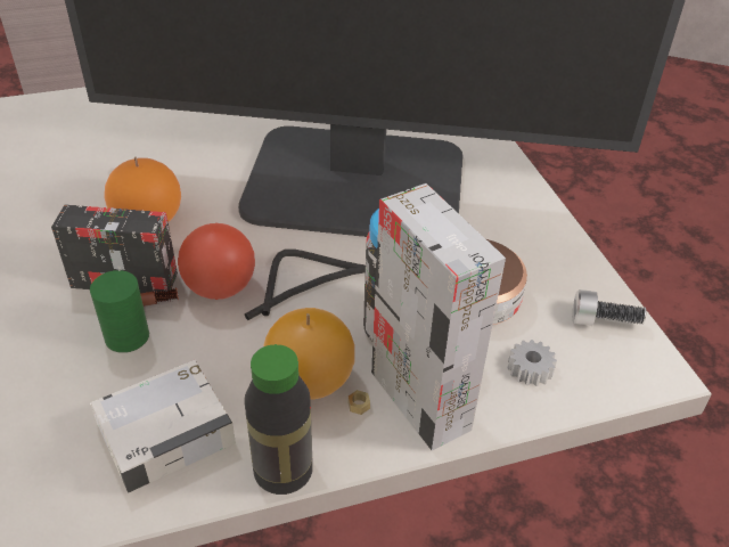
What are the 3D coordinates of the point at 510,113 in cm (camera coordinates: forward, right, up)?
(75.1, 13.8, 15.1)

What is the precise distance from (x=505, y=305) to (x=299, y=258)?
201 mm

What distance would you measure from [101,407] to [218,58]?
349 mm

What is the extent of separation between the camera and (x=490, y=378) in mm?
649

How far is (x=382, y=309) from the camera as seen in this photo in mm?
586

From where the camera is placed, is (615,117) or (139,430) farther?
(615,117)

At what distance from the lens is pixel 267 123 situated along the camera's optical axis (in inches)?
36.12

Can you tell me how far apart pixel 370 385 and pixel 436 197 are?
0.607 ft

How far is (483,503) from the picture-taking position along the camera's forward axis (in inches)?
60.69

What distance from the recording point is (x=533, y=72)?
720mm

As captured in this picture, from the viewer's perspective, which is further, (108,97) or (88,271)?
(108,97)

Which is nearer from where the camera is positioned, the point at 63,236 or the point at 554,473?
the point at 63,236

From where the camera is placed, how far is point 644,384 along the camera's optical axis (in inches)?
25.54

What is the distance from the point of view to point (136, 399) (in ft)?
1.942

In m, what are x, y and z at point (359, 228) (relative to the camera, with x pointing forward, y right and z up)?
(0.769, -0.005, 0.044)

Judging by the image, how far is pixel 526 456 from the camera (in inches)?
24.52

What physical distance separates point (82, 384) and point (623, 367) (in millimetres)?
442
